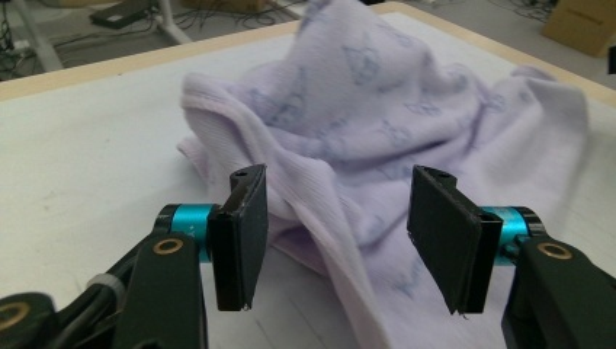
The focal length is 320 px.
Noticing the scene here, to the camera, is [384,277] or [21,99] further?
[21,99]

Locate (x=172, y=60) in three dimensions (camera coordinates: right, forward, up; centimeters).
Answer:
(-13.9, 31.9, 11.6)

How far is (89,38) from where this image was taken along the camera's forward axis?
5.493 ft

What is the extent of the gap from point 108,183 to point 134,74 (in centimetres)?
13.9

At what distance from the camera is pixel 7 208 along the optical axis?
0.599 feet

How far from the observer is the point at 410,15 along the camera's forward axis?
0.496 meters

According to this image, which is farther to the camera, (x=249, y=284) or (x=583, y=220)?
(x=583, y=220)

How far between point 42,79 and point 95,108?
98 mm

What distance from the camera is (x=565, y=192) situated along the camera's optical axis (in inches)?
9.07

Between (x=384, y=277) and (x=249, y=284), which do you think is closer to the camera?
(x=249, y=284)

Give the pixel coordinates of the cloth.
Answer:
(378,146)

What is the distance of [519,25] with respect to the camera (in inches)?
95.46

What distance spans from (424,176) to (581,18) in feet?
9.322

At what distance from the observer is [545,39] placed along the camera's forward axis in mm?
2261

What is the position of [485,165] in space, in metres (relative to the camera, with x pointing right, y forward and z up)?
(0.119, 0.210, 0.006)

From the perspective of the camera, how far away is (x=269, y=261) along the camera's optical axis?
17.4 centimetres

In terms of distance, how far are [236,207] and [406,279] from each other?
123mm

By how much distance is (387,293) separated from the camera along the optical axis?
0.163m
